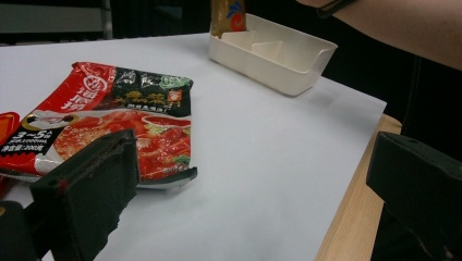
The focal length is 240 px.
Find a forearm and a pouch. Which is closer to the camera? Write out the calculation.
Forearm: pixel (404, 26), depth ≈ 30.2 cm
Pouch: pixel (229, 16), depth ≈ 47.7 cm
Comparison: 30.2 < 47.7
Answer: forearm
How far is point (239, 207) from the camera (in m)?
0.206
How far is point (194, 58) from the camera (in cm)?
49.5
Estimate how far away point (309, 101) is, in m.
0.440
